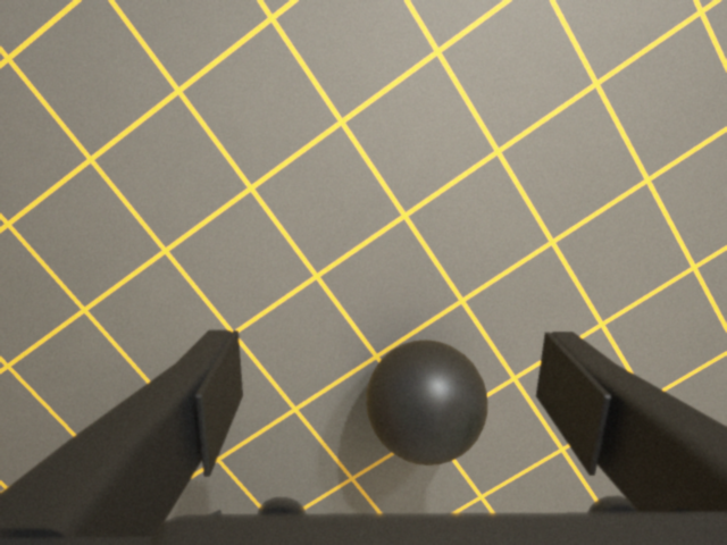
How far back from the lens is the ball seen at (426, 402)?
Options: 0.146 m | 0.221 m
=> 0.146 m
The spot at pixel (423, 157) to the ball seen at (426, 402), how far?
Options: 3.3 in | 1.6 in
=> 3.3 in
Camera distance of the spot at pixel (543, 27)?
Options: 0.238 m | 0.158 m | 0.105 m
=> 0.158 m
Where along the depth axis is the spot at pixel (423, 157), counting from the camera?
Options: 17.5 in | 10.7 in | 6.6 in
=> 6.6 in
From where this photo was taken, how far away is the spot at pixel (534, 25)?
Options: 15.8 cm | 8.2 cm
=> 15.8 cm
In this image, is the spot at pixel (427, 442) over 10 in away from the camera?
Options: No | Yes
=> No
